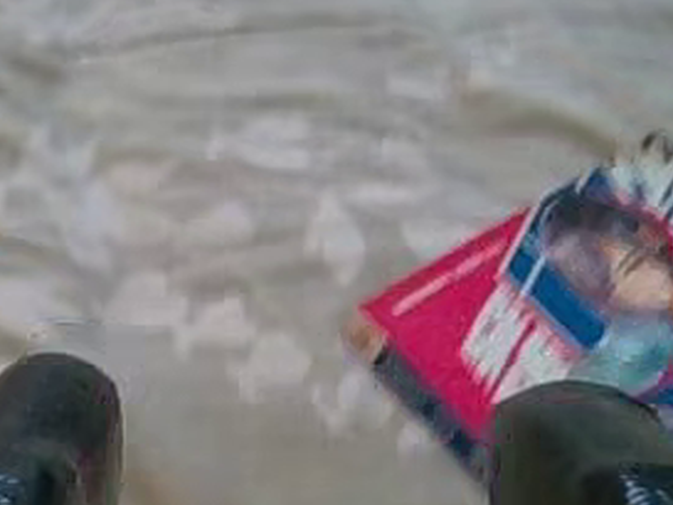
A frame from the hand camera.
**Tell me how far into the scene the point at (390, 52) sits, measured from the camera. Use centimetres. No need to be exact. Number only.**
41

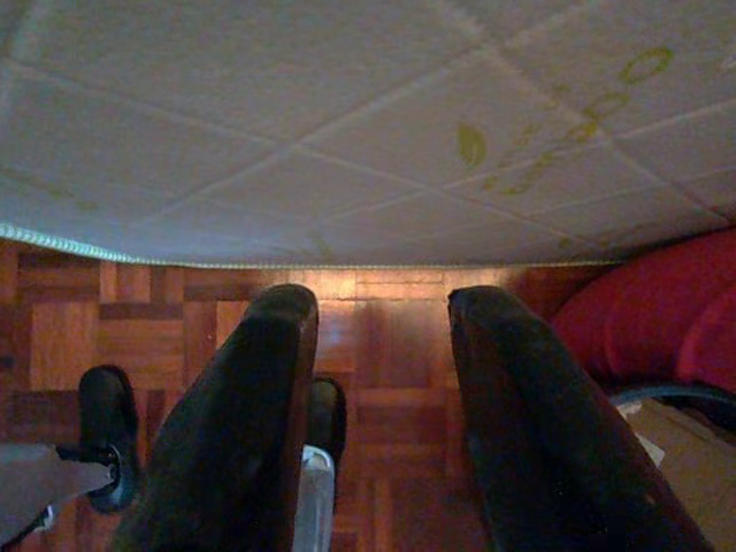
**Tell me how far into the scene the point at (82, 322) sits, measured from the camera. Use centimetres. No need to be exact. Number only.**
67

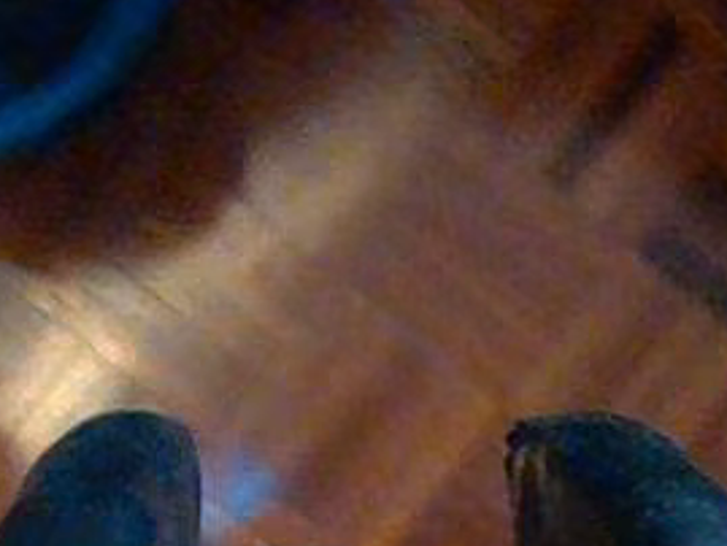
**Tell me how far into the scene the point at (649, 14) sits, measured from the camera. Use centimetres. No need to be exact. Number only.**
68

